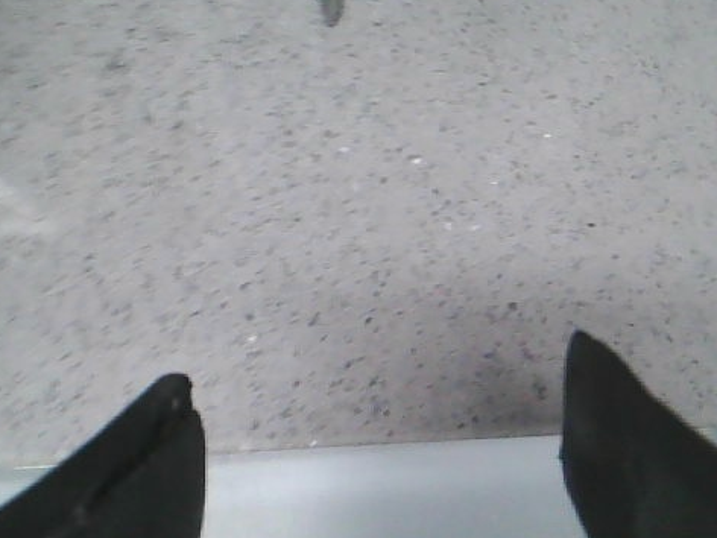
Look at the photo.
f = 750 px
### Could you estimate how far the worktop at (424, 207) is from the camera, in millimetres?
282 millimetres

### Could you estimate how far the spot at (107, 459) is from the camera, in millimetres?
89 millimetres

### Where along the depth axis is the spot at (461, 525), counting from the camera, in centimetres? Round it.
26 centimetres

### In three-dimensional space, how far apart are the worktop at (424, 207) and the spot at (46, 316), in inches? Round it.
5 inches

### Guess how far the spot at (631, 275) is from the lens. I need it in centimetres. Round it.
28 centimetres

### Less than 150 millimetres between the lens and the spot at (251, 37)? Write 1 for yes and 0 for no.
0

